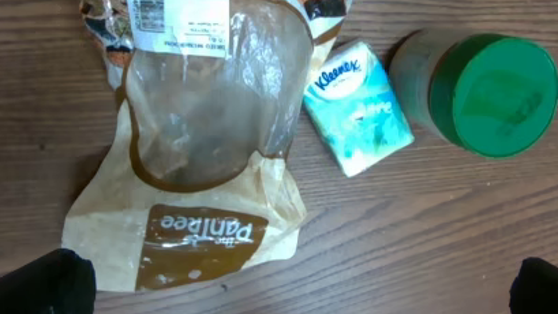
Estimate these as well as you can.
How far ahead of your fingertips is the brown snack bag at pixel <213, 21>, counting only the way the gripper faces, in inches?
about 5.9 inches

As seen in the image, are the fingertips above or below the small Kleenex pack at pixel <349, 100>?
below

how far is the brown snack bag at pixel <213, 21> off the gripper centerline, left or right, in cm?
4.3 centimeters left

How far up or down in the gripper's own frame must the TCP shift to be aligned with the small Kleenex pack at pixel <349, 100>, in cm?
3.8 centimeters down

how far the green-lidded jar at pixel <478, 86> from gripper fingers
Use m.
about 0.172 meters

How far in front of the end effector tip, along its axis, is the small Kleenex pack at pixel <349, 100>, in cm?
about 18.1 centimeters

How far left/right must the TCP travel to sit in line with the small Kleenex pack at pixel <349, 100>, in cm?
3.1 centimeters right

